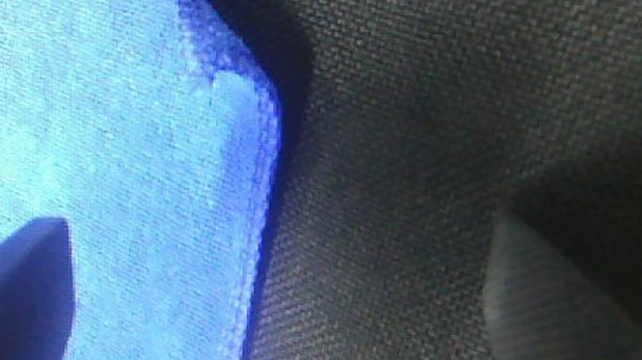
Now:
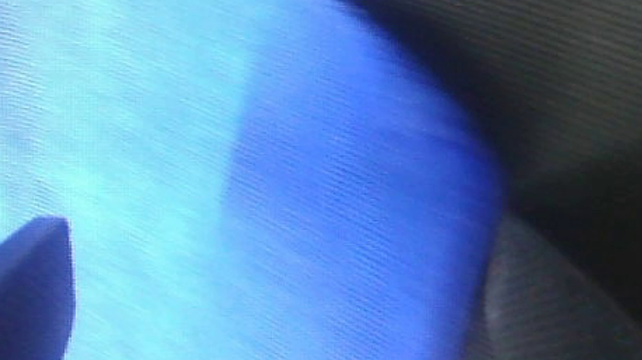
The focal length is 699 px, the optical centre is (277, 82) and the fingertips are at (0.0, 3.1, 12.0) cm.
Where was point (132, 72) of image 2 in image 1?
[5, 37]
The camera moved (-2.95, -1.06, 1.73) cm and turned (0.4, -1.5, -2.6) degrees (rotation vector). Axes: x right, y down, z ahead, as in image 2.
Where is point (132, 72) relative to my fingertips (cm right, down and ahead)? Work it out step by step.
Same point in image 1: (5, 37)
Lens distortion: small
With the camera's turn undone = (5, 37) rotated by (-0.4, 1.5, 2.6) degrees = (28, 31)
Disparity in x = 28 - 132 = -104 px
Pixels from centre = 28 - 277 = -249 px
Depth = (focal length · move right - pixels from centre · move ahead) / disparity = (699 · (-2.95) - (-249) · 1.73) / (-104) = (-2062.05 - (-430.77)) / (-104) = -1631.28 / (-104) = 15.7 cm
Right of the camera = (x - centre x) · depth / focal length = (132 - 277) · 15.7 / 699 = -3.3 cm
Down from the camera = (y - centre y) · depth / focal length = (72 - 82) · 15.7 / 699 = -0.2 cm
From the fingertips = (right, down, depth) - fingertips = (-3.3, -0.2, 15.7) - (0.0, 3.1, 12.0) = (-3.3, -3.3, 3.7) cm
Is that point where the fingertips would close? no
